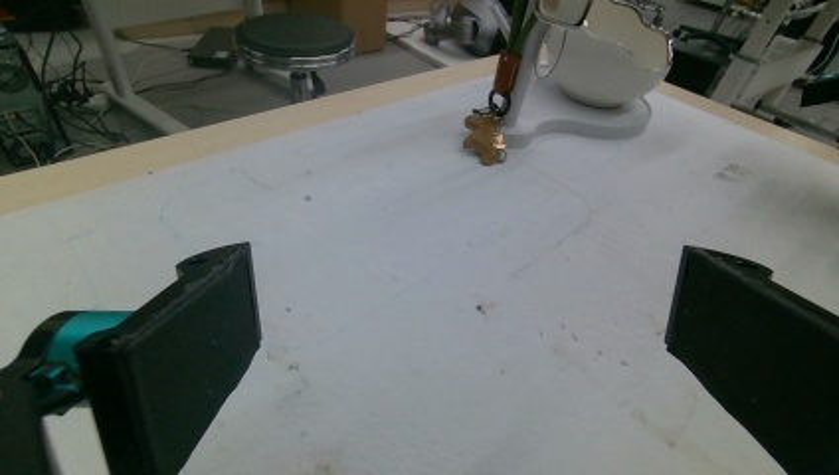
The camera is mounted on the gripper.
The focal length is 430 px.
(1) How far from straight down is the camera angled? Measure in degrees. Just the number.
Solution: 48
